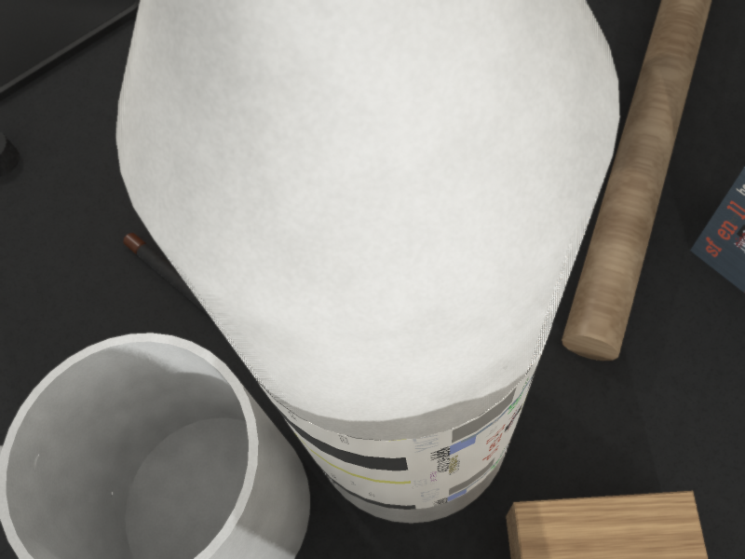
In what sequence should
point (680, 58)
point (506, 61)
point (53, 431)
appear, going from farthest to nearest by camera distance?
point (680, 58)
point (53, 431)
point (506, 61)

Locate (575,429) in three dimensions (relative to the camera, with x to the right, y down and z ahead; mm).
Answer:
(89, 66, 339)

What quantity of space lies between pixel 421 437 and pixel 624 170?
22.5 cm

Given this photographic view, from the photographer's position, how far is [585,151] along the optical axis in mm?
118

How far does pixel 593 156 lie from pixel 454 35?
1.49 inches

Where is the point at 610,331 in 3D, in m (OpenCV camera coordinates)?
(0.102, 0.022, 0.331)

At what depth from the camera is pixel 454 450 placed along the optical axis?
21.2cm

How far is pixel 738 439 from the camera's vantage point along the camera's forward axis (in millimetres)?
332

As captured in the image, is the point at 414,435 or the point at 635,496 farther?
the point at 635,496

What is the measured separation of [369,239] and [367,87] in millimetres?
23

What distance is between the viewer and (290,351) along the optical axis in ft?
0.445

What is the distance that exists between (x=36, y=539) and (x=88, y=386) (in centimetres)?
5.3

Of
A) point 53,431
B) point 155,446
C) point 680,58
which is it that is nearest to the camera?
point 53,431

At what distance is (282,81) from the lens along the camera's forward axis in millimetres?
95

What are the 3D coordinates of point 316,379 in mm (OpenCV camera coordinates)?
(-11, 19, 148)

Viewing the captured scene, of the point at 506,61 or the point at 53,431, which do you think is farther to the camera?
the point at 53,431

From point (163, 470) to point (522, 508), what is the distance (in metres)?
0.158

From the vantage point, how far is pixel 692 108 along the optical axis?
0.403 m

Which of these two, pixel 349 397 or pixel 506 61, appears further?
pixel 349 397

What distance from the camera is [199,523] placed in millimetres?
331

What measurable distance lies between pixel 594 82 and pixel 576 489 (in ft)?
0.808

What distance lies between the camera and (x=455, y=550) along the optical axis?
0.322 m

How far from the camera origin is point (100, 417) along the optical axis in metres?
0.293
